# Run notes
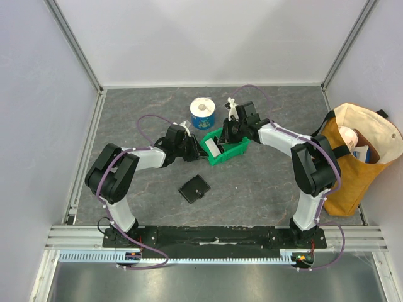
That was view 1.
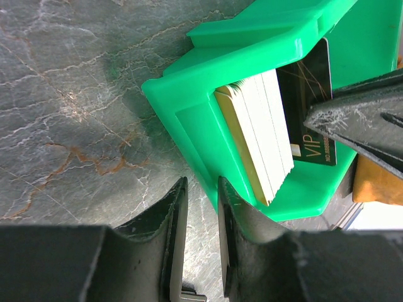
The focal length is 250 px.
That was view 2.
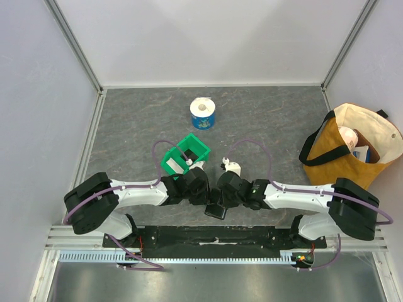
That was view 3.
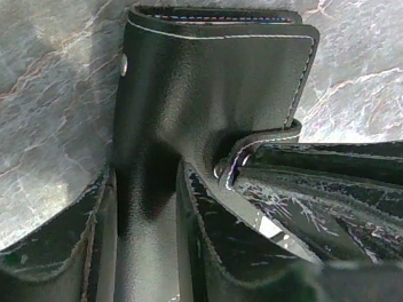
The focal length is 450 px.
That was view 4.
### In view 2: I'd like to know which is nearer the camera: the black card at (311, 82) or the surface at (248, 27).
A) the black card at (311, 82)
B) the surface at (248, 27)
B

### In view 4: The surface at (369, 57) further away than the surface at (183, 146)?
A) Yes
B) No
A

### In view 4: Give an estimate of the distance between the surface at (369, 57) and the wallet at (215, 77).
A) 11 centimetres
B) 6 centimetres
A

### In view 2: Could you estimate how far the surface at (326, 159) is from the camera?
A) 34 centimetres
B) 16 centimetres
B

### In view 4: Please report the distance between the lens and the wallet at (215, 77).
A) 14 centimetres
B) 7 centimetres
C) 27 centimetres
A

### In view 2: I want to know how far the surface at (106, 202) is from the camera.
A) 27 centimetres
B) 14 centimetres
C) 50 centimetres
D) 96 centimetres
B

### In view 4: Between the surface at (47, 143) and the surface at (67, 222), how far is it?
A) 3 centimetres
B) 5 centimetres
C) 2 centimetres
B

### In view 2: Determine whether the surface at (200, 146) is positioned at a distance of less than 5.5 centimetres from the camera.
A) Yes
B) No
B

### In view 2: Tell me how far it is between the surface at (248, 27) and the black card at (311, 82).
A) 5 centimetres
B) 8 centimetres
A

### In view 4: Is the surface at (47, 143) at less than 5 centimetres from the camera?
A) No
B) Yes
A

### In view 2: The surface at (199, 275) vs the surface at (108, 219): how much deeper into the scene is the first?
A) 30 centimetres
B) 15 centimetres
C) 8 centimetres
C

